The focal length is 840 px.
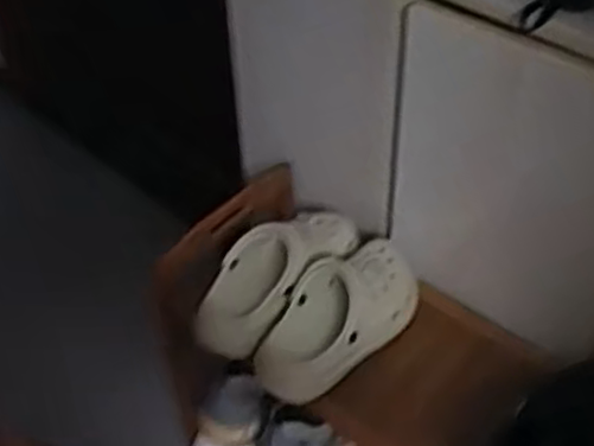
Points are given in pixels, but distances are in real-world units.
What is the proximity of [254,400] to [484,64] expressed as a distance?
0.472 metres

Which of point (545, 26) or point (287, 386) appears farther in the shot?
point (287, 386)

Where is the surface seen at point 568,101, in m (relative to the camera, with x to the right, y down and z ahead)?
(0.267, -0.120, 0.832)

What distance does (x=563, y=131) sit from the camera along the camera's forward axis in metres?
0.878

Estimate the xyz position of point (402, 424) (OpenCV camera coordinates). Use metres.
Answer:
(0.116, 0.220, 0.924)

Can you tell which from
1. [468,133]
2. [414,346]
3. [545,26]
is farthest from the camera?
[414,346]

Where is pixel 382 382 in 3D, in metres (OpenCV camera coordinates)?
(0.097, 0.181, 0.957)

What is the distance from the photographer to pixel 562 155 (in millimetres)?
911

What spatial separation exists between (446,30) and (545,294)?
16.92 inches

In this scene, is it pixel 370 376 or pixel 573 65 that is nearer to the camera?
pixel 573 65

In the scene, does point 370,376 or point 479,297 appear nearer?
point 370,376

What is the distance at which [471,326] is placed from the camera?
101.1cm

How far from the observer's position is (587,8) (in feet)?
2.472

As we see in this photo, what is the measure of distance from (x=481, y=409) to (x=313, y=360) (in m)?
0.192

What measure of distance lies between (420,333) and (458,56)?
1.187 ft

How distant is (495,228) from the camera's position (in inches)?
39.61

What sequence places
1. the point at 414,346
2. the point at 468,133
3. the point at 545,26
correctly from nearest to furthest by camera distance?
the point at 545,26
the point at 468,133
the point at 414,346

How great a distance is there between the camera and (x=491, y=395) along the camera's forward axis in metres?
0.925

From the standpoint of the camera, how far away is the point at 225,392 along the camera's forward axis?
3.292 ft

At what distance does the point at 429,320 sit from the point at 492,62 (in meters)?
0.348

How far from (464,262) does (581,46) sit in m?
0.369

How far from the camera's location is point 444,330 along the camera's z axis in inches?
39.80

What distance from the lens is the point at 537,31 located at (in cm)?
74.0
